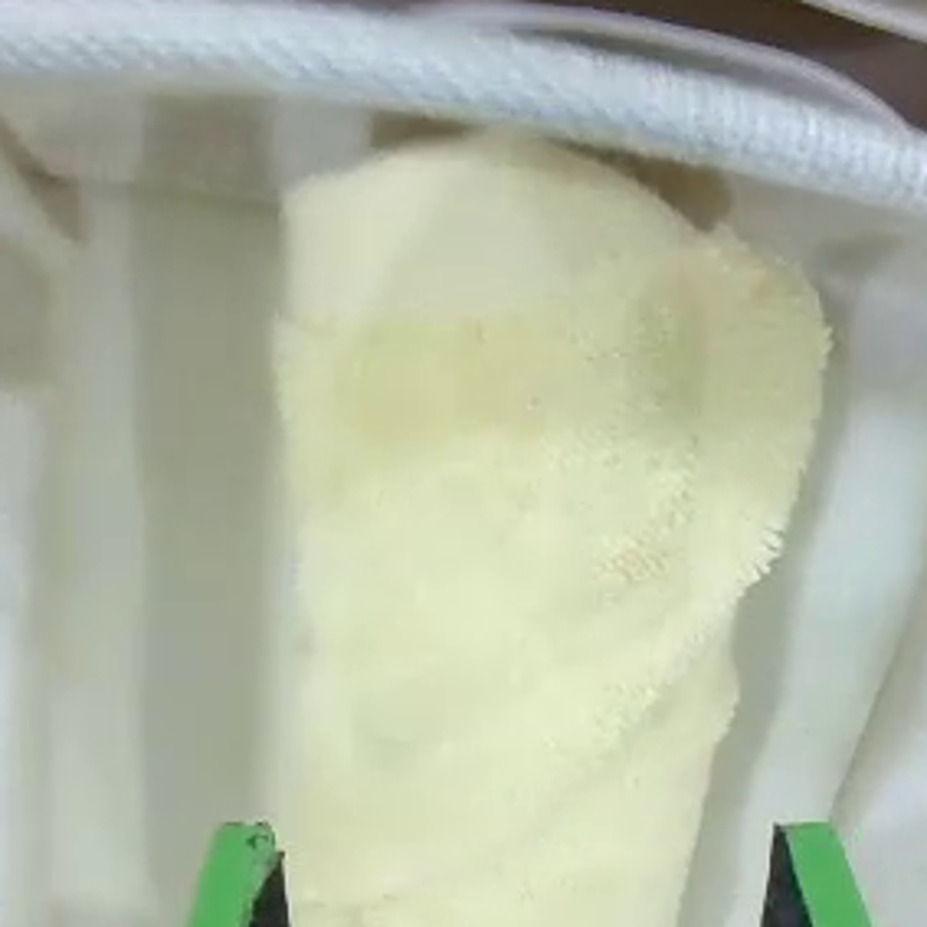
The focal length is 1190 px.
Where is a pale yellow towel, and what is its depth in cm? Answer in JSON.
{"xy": [542, 614], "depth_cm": 14.9}
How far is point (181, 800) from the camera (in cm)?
24.7
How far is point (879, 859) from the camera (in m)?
0.254
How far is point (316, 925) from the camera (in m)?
0.187
